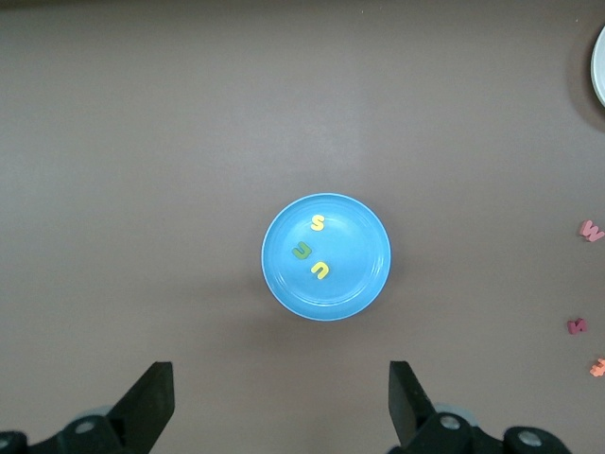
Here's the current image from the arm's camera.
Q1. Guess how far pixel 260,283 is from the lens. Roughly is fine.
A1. The depth is 0.59 m.

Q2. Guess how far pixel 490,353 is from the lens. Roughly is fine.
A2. The depth is 0.60 m.

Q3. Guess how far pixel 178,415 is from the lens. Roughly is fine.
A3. The depth is 0.60 m.

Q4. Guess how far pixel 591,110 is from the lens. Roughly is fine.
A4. The depth is 0.57 m.

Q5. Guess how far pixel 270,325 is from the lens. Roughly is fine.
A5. The depth is 0.59 m.

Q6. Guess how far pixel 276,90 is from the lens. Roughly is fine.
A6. The depth is 0.56 m.

